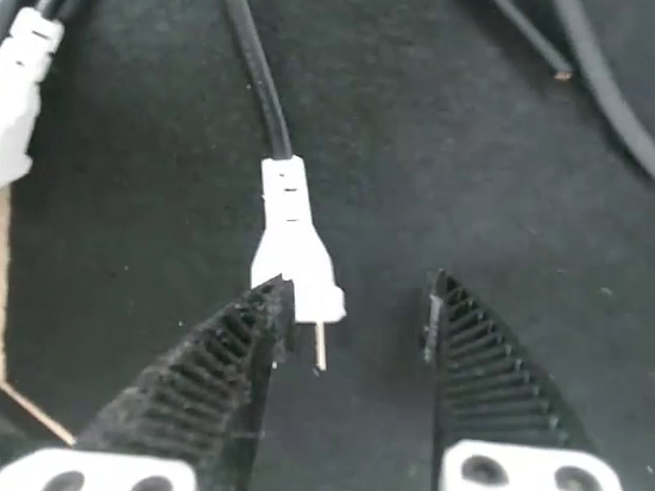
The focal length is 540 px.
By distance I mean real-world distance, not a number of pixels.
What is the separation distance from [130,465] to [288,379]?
7.7 centimetres

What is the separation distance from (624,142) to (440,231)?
4.5cm

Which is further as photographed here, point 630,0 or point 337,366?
point 337,366

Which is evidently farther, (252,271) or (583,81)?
(252,271)

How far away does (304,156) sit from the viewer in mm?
125

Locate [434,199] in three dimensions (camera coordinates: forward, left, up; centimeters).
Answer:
(12.8, -2.5, 1.1)

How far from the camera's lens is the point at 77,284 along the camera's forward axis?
142mm

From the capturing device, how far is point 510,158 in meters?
0.12

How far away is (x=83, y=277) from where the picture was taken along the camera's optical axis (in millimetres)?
141

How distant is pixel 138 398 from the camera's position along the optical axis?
91 mm

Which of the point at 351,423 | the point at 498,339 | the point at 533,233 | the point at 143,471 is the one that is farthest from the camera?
the point at 351,423

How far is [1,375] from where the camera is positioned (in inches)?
6.10

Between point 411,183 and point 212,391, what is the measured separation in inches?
2.55

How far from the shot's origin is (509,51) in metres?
0.11

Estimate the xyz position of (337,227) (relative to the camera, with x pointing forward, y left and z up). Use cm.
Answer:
(13.2, -0.2, 0.4)

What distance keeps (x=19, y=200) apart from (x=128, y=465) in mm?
85

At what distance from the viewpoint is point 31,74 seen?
11.8cm
